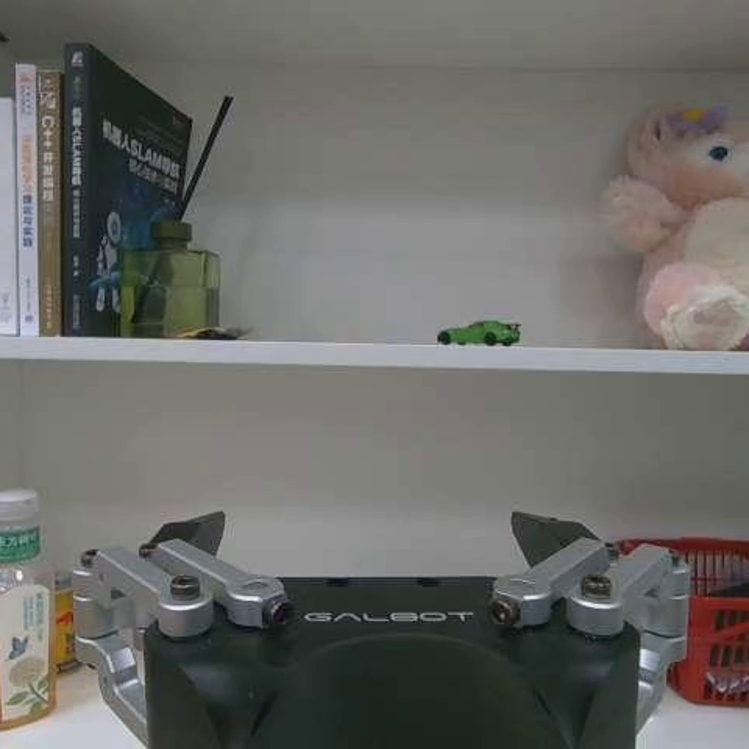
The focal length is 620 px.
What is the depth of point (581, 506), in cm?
75.3
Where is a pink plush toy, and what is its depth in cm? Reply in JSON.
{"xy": [712, 198], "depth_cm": 62.6}
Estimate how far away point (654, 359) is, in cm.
49.7
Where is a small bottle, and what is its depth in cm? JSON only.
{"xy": [17, 581], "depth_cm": 53.7}
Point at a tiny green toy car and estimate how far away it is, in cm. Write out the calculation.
Pixel: (486, 331)
Edge pixels: (440, 333), (520, 333)
Span in pixels = 520 - 440 = 80 px
True span ≈ 7.7 cm
Depth = focal length · true span / span in pixels = 620 · 7.7 / 80 = 59.7 cm
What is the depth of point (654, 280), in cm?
58.5
